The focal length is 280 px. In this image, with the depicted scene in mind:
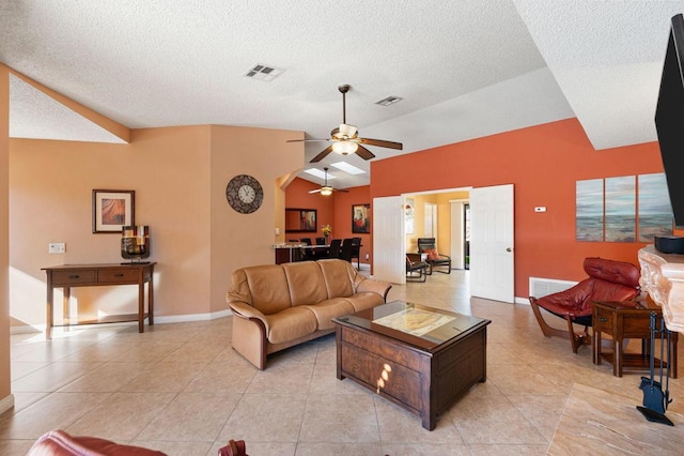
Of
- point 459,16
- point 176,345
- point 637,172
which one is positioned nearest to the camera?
point 459,16

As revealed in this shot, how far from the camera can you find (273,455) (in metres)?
1.66

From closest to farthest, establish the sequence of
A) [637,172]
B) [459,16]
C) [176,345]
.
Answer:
[459,16] → [176,345] → [637,172]

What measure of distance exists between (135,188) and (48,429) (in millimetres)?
3058

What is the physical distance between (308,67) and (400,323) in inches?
106

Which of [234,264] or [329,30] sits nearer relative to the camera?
[329,30]

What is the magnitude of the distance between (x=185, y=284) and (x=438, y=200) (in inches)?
303

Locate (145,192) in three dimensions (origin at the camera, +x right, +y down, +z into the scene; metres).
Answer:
(-2.85, -0.52, 4.07)

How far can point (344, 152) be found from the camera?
140 inches

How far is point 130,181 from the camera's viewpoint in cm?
405

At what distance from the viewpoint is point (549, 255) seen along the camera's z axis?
452 cm

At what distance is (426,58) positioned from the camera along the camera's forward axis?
289 cm

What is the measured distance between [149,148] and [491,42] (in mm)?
4518

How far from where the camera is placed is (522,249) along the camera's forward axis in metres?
4.79

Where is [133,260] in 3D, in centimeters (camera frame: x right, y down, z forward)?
(-289, 45, 389)

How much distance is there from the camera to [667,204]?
143 inches

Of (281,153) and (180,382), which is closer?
(180,382)

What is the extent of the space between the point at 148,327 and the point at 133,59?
327 centimetres

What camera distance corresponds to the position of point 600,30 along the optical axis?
1.85 meters

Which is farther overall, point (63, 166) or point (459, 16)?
point (63, 166)

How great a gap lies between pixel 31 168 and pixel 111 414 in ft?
12.0

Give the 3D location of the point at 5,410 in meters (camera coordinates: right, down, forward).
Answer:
(-2.52, 1.36, 2.10)

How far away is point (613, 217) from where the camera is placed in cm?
400
